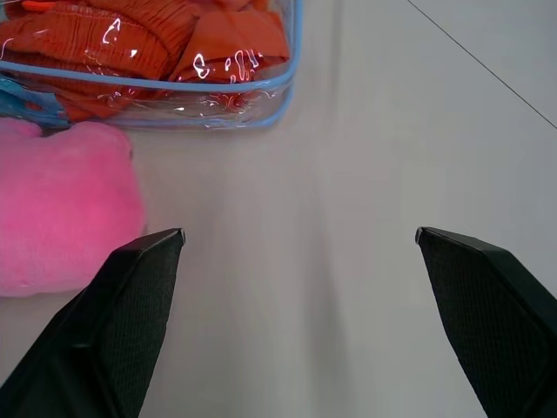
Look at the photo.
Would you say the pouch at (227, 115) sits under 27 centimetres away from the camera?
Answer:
Yes.
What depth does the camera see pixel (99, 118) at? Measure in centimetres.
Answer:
About 18.4 centimetres.
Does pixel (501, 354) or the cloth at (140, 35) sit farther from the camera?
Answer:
The cloth at (140, 35).
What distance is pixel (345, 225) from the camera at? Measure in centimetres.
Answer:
About 18.8 centimetres.
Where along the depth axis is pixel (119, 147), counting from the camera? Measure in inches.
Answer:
About 6.3 inches.
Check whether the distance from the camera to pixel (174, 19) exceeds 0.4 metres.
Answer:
No.
